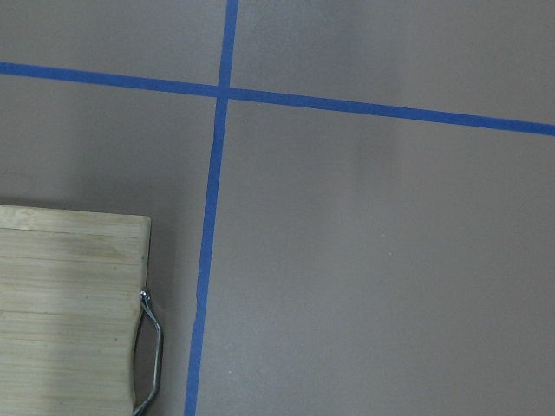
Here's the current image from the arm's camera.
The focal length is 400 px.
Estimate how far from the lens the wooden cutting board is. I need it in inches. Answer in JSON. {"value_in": 13.0}
